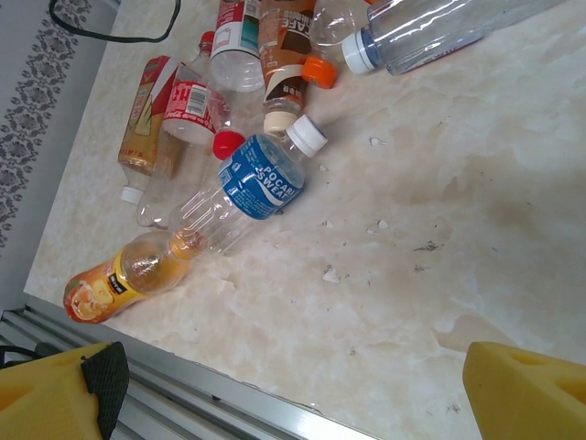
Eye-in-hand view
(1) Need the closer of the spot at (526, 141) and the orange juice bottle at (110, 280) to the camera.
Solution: The spot at (526, 141).
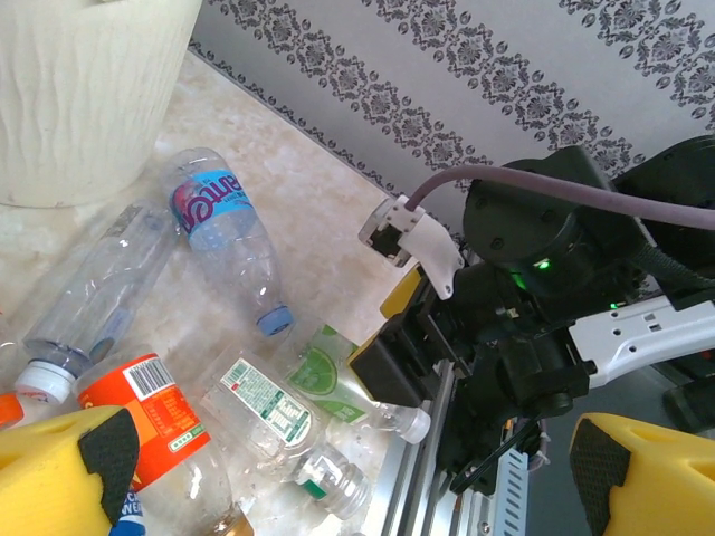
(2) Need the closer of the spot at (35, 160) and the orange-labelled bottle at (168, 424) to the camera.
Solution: The orange-labelled bottle at (168, 424).
